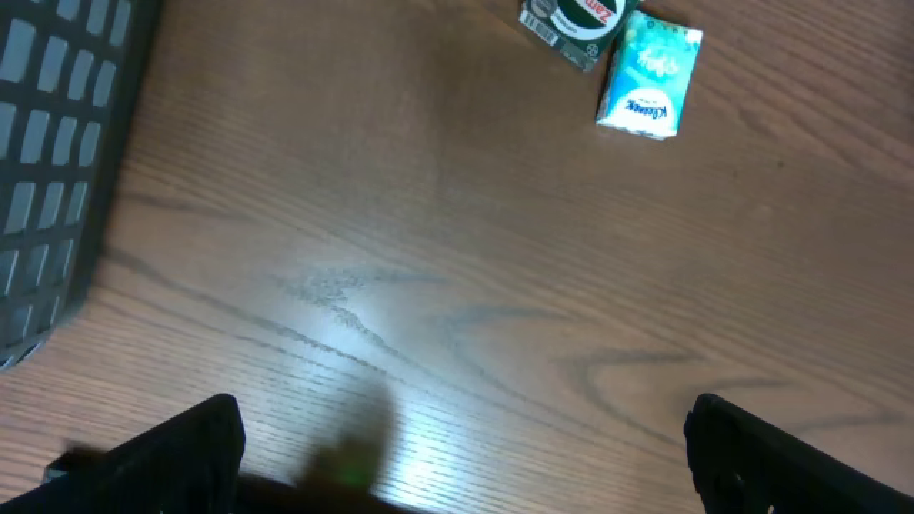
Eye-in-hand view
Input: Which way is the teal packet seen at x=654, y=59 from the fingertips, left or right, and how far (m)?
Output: 0.133 to the right
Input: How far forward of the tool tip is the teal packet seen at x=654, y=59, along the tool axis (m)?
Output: 0.271
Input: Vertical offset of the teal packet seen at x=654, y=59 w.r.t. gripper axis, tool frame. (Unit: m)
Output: 0.056 up
